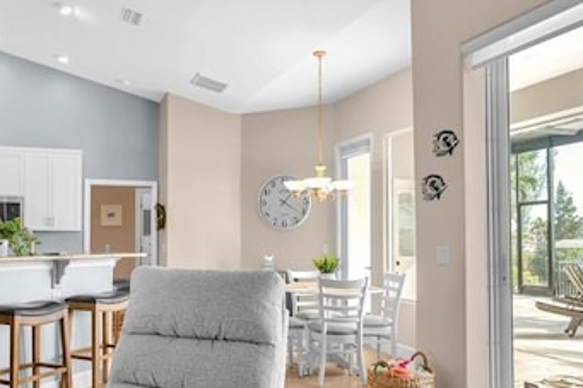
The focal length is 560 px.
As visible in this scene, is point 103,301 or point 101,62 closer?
point 103,301

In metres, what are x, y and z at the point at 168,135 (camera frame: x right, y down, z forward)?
(-1.49, -0.69, 6.63)

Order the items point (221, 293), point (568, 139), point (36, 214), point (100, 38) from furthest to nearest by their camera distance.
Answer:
1. point (36, 214)
2. point (100, 38)
3. point (568, 139)
4. point (221, 293)

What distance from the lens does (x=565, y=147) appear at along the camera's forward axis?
3.21 meters

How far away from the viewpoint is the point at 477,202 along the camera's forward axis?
344 cm

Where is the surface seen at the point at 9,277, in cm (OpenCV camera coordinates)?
(-190, 56, 355)

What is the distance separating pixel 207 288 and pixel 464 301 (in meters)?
1.85

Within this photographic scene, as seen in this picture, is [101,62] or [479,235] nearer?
[479,235]

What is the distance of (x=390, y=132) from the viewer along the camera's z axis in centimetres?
594

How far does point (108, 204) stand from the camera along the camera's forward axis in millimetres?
8786

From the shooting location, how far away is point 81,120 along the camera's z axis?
6617 millimetres

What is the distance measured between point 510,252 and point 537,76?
0.99 metres

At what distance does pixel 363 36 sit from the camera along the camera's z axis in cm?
485

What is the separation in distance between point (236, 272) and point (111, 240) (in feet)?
23.5

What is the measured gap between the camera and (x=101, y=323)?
13.1 feet

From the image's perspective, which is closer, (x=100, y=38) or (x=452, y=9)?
(x=452, y=9)

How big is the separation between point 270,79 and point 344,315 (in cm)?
257

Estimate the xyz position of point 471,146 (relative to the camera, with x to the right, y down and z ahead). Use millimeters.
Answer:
(1019, -269, 3449)

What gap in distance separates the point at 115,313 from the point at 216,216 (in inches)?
110

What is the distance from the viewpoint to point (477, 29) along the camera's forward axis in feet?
11.1

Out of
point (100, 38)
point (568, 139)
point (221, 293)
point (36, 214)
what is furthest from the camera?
point (36, 214)

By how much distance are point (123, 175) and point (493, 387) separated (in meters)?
4.93

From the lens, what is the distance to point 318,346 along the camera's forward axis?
16.4ft
